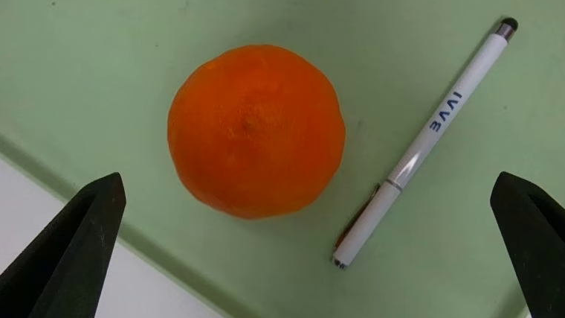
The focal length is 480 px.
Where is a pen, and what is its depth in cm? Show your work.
Pixel: (420, 149)
Endpoints: (335, 264), (511, 18)
Apparent size = √((511 - 335)² + (264 - 18)²) = 302 px
Actual size ≈ 13.8 cm
Depth = focal length × actual size / apparent size = 480 × 13.8 / 302 = 21.9 cm
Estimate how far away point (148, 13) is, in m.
0.26
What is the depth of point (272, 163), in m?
0.18
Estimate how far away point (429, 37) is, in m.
0.23
